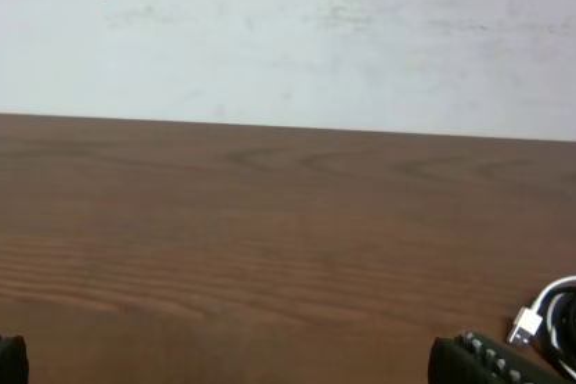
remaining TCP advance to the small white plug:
162 millimetres
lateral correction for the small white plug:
right
